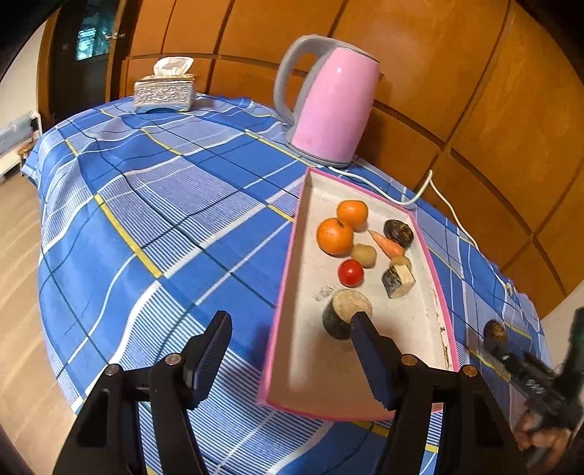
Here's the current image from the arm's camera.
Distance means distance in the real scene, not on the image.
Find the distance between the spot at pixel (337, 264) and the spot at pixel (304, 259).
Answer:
3.8 centimetres
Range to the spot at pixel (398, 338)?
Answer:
19.6 centimetres
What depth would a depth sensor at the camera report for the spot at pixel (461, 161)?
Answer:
40.2 centimetres
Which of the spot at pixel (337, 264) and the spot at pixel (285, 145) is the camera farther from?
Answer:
The spot at pixel (285, 145)
